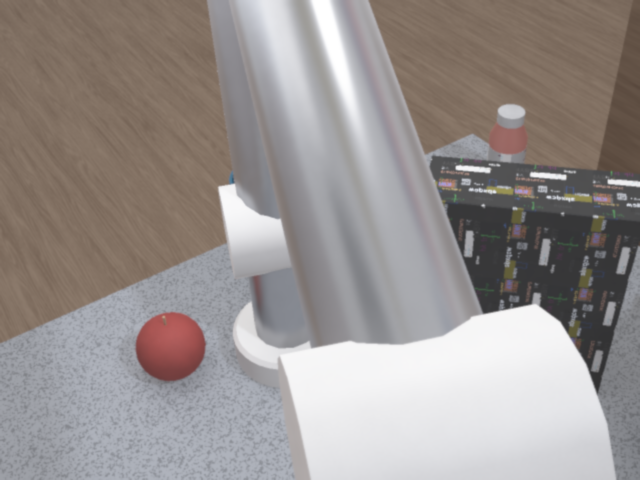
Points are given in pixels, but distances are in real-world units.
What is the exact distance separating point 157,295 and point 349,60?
0.613m

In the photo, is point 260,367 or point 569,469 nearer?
point 569,469

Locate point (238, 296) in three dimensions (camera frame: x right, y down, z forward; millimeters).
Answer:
(-87, 60, 891)

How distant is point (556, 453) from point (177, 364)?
0.572 metres

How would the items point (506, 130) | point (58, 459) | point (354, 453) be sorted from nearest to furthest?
point (354, 453) < point (58, 459) < point (506, 130)

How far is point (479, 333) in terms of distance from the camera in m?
0.262

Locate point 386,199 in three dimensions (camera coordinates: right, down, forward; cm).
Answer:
(2.3, -1.4, 29.2)

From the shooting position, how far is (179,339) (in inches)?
30.43

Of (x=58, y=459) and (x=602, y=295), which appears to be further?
(x=58, y=459)

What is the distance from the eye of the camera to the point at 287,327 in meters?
0.768

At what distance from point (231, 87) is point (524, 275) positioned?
11.18 inches

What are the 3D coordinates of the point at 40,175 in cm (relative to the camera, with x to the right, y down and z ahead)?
(-88.1, -20.3, 263.7)

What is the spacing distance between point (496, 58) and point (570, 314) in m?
2.490

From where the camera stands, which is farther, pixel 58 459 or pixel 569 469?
pixel 58 459

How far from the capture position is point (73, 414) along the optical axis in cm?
78.3

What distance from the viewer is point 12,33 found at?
338.3 centimetres

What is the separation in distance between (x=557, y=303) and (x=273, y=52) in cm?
44.6

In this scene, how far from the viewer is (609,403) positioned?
2.508 feet

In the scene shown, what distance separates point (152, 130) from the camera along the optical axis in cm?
280.1

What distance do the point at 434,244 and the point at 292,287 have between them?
0.455m

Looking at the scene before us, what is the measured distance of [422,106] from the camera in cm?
283.5

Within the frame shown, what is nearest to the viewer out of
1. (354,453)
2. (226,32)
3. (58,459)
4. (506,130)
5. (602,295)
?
(354,453)

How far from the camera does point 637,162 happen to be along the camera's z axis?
1265 mm
